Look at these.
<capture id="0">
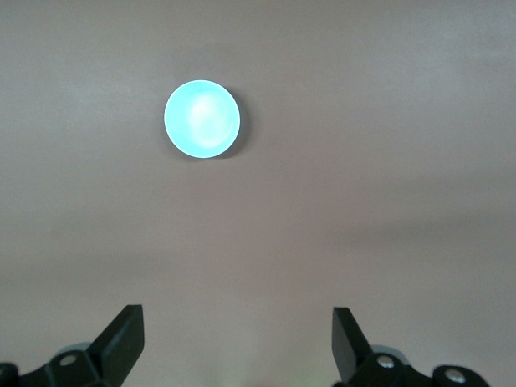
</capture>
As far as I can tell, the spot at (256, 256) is 604mm from the camera.
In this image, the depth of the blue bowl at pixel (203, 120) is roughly 548mm.
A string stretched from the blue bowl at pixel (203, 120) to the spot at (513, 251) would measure 607mm.
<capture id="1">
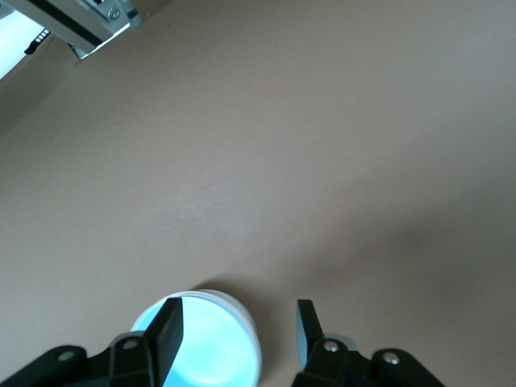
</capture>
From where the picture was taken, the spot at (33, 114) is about 369mm away.
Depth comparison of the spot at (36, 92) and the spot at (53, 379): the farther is the spot at (36, 92).
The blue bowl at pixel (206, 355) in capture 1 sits 321mm from the camera.
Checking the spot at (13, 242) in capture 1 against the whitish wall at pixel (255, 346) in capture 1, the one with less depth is the whitish wall at pixel (255, 346) in capture 1.
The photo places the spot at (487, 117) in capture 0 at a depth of 531mm.
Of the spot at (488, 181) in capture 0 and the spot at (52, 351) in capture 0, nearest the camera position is the spot at (488, 181) in capture 0.
